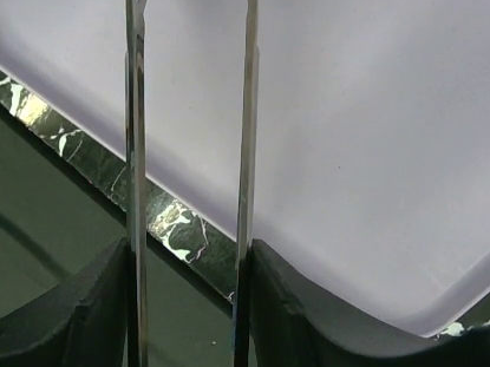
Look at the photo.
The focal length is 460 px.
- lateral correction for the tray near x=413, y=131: right
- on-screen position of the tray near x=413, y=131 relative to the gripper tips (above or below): above
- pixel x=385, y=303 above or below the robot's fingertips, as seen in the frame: below
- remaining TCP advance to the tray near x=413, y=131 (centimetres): 8.8
